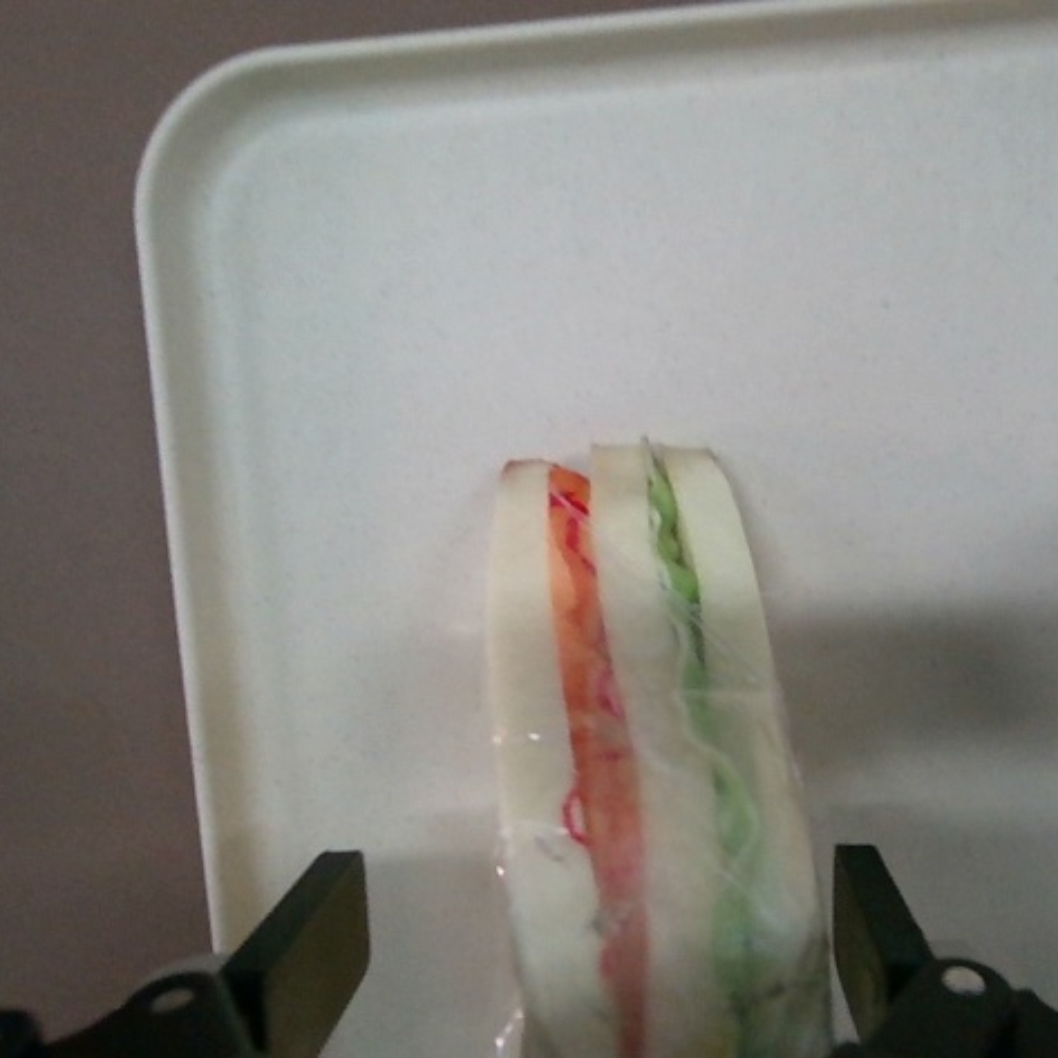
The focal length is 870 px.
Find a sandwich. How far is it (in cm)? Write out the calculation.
Pixel: (645, 763)
Edges: (496, 766), (791, 753)
Apparent span = sqrt((791 - 496)^2 + (766 - 753)^2) = 295 px
Real span ≈ 4.7 cm
Depth = focal length * real span / apparent span = 870 * 4.7 / 295 = 13.9 cm
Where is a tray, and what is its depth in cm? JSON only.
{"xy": [1009, 267], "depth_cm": 18.1}
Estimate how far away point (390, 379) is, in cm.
18.9
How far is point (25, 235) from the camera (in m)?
0.194
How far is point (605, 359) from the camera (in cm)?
18.7
